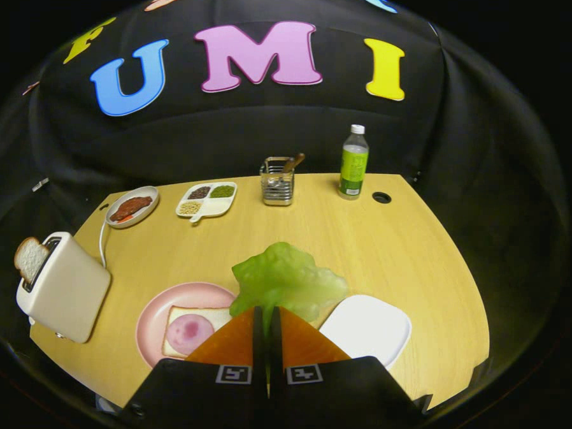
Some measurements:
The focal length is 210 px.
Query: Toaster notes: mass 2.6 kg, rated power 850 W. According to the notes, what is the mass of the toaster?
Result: The notes give the toaster's mass as 2.6 kg.
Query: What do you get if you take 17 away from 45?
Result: It's 28
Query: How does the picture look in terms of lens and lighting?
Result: Wide fisheye view, brightly lit table, dark edges
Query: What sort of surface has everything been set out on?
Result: The things are on a light wooden tabletop with a black cloth backdrop behind it.
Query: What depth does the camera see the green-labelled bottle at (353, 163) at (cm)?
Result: 43.7cm
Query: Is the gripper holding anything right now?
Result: Yes, it appears to be holding a green, leafy piece that looks like lettuce.
